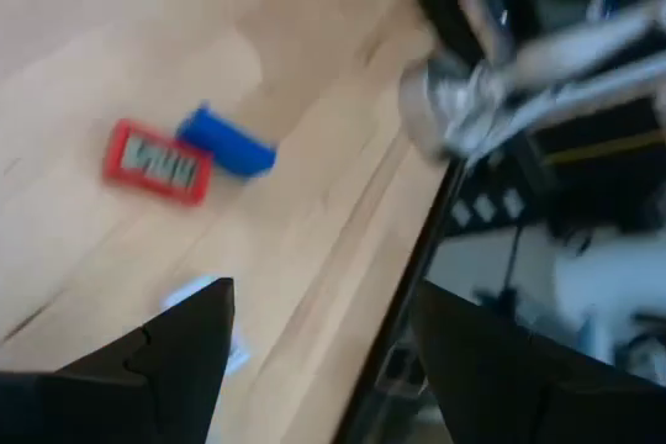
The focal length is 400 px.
1. Which side of the frame should the arm head for if it wants to avoid the red clock: right or left?
right
2. As the wrist camera sees it, which direction, left or right, takes the gripper away from contact with the red clock?
right
